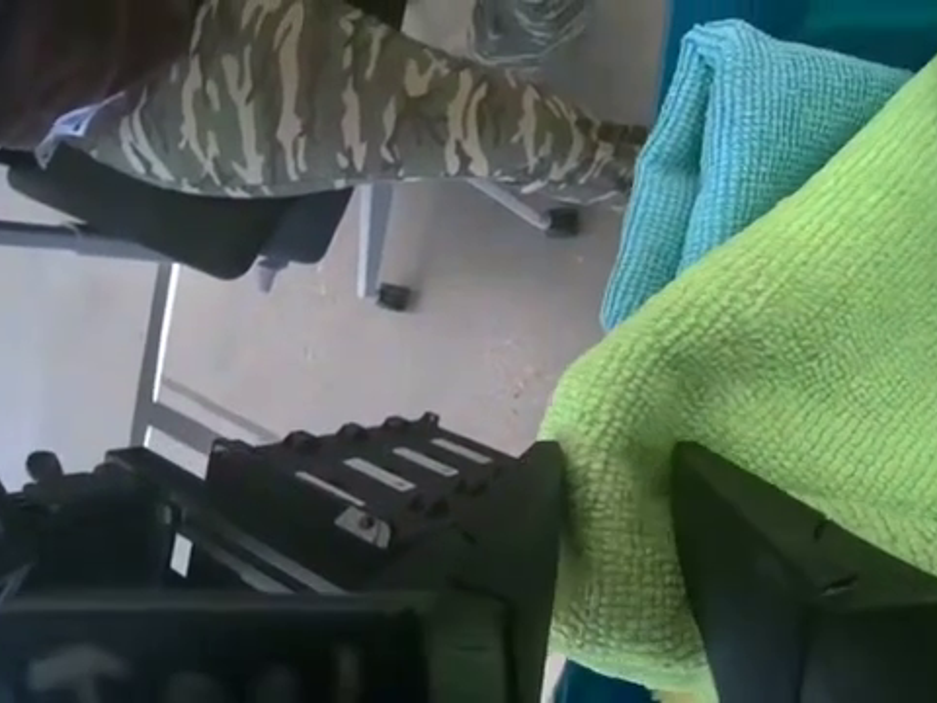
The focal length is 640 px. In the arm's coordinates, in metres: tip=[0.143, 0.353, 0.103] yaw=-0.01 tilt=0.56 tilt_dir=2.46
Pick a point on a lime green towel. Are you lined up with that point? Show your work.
Lime green towel: at (615, 487)
Going straight down, the gripper lands at: (615, 462)
Error right in the picture ≈ 0.003 m
Error up in the picture ≈ -0.003 m
Picture right, in the arm's axes = (cos(yaw), sin(yaw)) = (cos(-0.01), sin(-0.01)) = (1.000, -0.010)
Picture up, in the arm's axes = (-sin(yaw), cos(yaw)) = (0.010, 1.000)
Move = error right · picture right + error up · picture up = 0.003 · (1.000, -0.010) + (-0.003) · (0.010, 1.000) = (0.003, -0.003) m
New position = tip + move = (0.143, 0.353) + (0.003, -0.003) = (0.146, 0.350) m
Length of the move = √(0.003² + (-0.003)²) = 0.004 m
Lined up (within 0.02 m)? 0.004 < 0.02, so yes
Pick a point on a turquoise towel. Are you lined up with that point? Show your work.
Turquoise towel: at (711, 135)
Going straight down, the gripper lands at: (615, 462)
Error right in the picture ≈ 0.008 m
Error up in the picture ≈ 0.065 m
Picture right, in the arm's axes = (cos(yaw), sin(yaw)) = (cos(-0.01), sin(-0.01)) = (1.000, -0.010)
Picture up, in the arm's axes = (-sin(yaw), cos(yaw)) = (0.010, 1.000)
Move = error right · picture right + error up · picture up = 0.008 · (1.000, -0.010) + 0.065 · (0.010, 1.000) = (0.009, 0.065) m
New position = tip + move = (0.143, 0.353) + (0.009, 0.065) = (0.152, 0.418) m
Length of the move = √(0.009² + 0.065²) = 0.066 m
Lined up (within 0.02 m)? 0.066 ≥ 0.02, so no
